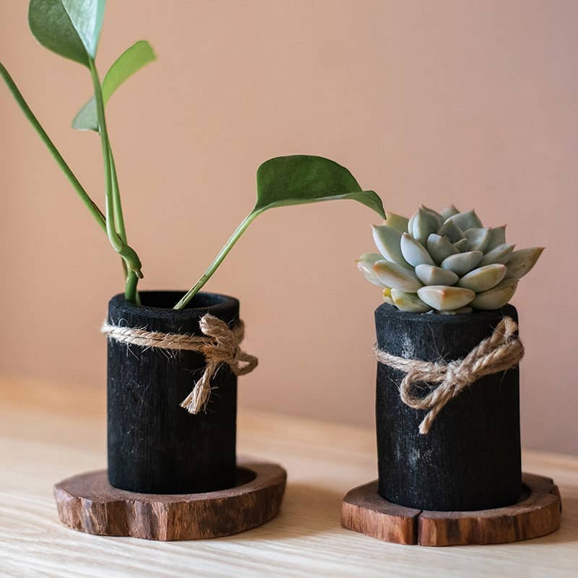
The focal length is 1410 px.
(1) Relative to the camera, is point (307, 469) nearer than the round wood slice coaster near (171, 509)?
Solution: No.
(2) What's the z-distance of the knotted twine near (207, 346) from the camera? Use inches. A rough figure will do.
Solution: 23 inches from the camera.
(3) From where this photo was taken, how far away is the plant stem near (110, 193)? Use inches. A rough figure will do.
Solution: The camera is 23 inches from the plant stem near (110, 193).
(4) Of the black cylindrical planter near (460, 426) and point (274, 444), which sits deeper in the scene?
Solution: I think point (274, 444).
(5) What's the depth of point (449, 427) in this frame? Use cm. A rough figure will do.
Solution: 56 centimetres, roughly.
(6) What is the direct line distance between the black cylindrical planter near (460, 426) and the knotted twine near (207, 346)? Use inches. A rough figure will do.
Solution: Straight line: 4 inches.
